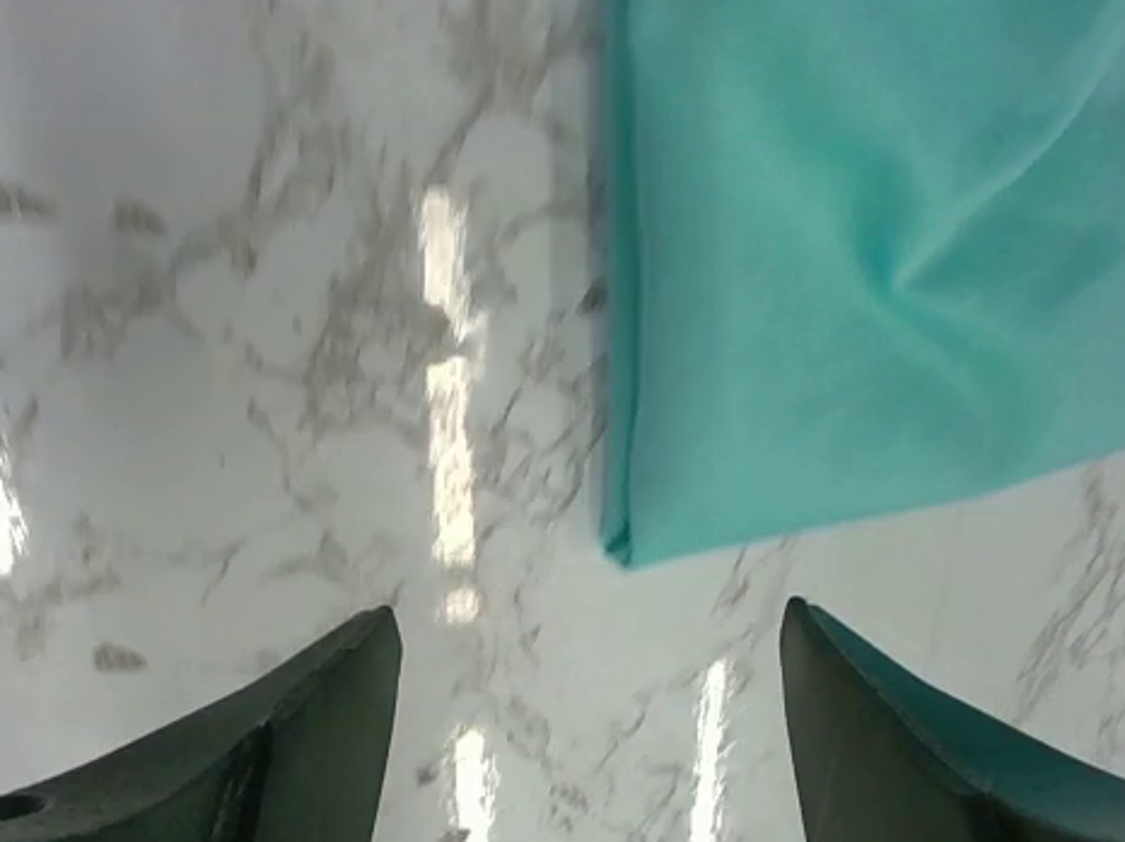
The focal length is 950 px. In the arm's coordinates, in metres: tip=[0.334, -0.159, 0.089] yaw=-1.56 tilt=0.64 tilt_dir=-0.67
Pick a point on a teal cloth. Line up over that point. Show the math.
Teal cloth: at (959, 203)
Where the gripper would land: (444, 476)
Gap right in the picture ~ 0.120 m
Gap up in the picture ~ 0.057 m
Picture right, in the arm's axes = (cos(yaw), sin(yaw)) = (cos(-1.56), sin(-1.56)) = (0.011, -1.000)
Picture up, in the arm's axes = (-sin(yaw), cos(yaw)) = (1.000, 0.011)
Move = gap right * picture right + gap up * picture up = 0.120 * (0.011, -1.000) + 0.057 * (1.000, 0.011) = (0.058, -0.119) m
New position = tip + move = (0.334, -0.159) + (0.058, -0.119) = (0.392, -0.278) m
Distance to move = sqrt(0.058**2 + (-0.119)**2) = 0.132 m
Lined up before the move (within 0.02 m)? 0.132 >= 0.02, so no
